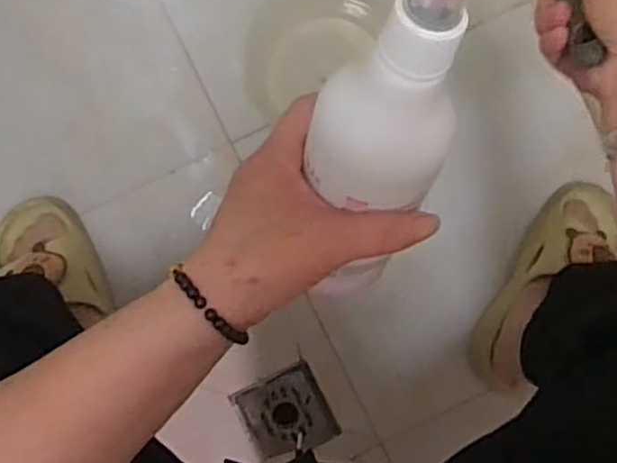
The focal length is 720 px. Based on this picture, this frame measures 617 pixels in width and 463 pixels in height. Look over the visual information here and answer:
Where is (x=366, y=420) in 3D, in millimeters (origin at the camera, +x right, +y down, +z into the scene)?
(68, 224, 844)

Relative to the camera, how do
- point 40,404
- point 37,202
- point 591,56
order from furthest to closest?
point 37,202
point 591,56
point 40,404

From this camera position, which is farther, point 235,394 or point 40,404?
point 235,394

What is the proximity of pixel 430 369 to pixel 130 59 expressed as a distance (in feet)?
1.64

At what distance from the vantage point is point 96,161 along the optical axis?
2.692ft

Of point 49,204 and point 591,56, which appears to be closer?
point 591,56

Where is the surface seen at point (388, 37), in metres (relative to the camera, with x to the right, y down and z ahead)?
(0.032, -0.077, 0.287)

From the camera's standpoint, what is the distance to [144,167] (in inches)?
32.17

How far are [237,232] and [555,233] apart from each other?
553 mm

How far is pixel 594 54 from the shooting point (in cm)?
41.1

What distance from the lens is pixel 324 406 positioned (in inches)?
33.15

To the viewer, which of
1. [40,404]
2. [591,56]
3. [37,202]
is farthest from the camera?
[37,202]

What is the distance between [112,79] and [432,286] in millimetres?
440

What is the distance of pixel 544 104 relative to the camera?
2.682ft

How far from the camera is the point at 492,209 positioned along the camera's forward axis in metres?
0.85

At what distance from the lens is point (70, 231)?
2.602 ft

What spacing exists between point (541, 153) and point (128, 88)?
1.561 feet

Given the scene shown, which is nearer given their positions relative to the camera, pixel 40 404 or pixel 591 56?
pixel 40 404

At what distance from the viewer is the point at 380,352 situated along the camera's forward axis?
849 mm

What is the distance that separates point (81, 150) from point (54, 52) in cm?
11.2

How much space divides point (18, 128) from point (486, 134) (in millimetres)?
535

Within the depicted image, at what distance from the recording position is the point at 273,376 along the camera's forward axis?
33.02 inches

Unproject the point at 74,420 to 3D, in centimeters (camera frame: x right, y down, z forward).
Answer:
(-10.5, 8.5, 32.2)
